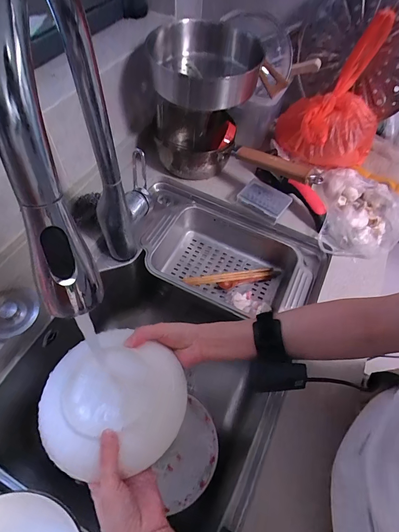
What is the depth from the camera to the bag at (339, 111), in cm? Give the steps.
Edge pixels: (395, 14), (276, 141)
Physical size parallel to the image plane ≈ 33.7 cm
Apparent size = √((395 - 276)² + (141 - 14)²) = 174 px
Focal length ≈ 310 px
Depth = focal length × physical size / apparent size = 310 × 33.7 / 174 = 60.0 cm
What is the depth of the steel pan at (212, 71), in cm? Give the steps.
Edge pixels: (147, 57), (264, 57)
Physical size parallel to the image plane ≈ 21.3 cm
Apparent size = 264 - 147 = 117 px
Depth = focal length × physical size / apparent size = 310 × 21.3 / 117 = 56.4 cm
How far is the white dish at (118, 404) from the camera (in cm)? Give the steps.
Edge pixels: (125, 329), (125, 477)
Physical size parallel to the image plane ≈ 17.7 cm
Apparent size = 477 - 329 = 148 px
Depth = focal length × physical size / apparent size = 310 × 17.7 / 148 = 37.1 cm
